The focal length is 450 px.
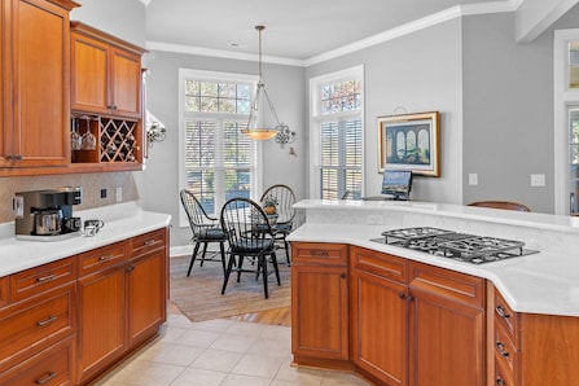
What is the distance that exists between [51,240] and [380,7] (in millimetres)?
3797

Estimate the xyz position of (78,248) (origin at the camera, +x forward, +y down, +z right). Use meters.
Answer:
(2.56, 0.31, -1.21)

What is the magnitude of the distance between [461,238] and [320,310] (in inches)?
38.9

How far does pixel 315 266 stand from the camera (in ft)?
9.66

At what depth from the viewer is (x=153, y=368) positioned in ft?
10.0

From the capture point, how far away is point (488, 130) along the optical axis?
4588mm

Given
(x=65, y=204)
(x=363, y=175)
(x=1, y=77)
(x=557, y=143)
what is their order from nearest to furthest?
(x=1, y=77) < (x=65, y=204) < (x=557, y=143) < (x=363, y=175)

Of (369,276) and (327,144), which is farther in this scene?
(327,144)

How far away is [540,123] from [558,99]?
0.90 ft

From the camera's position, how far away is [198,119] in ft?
20.8

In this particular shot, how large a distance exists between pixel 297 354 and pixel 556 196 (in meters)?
3.08

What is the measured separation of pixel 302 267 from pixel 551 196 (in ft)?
9.57

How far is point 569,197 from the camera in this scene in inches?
174

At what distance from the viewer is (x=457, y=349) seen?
223cm

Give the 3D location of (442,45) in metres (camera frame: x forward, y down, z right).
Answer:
(4.84, -1.60, 1.66)

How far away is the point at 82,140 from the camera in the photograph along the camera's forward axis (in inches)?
125

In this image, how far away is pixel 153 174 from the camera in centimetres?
589

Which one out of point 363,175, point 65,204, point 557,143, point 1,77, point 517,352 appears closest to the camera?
point 517,352

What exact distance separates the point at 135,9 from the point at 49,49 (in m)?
1.60

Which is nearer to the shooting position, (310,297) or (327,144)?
(310,297)

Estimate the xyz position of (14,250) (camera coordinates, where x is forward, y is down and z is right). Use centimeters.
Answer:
(245, 32, -151)

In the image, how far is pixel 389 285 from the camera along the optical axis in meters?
2.60

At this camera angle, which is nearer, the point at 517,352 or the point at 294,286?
the point at 517,352
